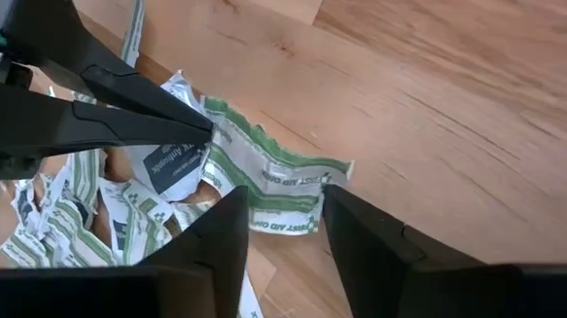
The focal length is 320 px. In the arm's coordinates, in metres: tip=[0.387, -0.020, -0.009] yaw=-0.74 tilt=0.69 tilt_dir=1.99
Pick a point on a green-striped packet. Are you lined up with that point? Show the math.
Green-striped packet: pixel (271, 174)
Where the gripper would land if lowered straight down: (291, 196)
Offset right in the picture ≈ -0.007 m
Offset up in the picture ≈ 0.007 m
Picture right, in the arm's axes = (cos(yaw), sin(yaw)) = (cos(-0.74), sin(-0.74)) = (0.738, -0.674)
Picture up, in the arm's axes = (-sin(yaw), cos(yaw)) = (0.674, 0.738)
Move = offset right · picture right + offset up · picture up = -0.007 · (0.738, -0.674) + 0.007 · (0.674, 0.738) = (0.000, 0.010) m
New position = tip + move = (0.387, -0.020) + (0.000, 0.010) = (0.387, -0.010) m
Distance to move = √(0.000² + 0.010²) = 0.010 m
Lined up (within 0.02 m)? 0.010 < 0.02, so yes
